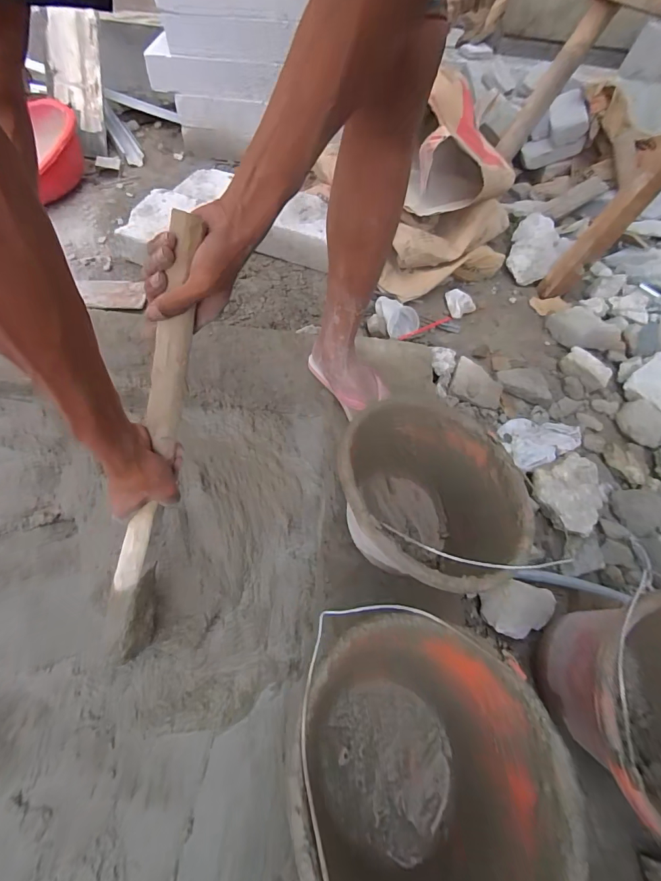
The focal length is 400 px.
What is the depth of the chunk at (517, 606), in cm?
59.3
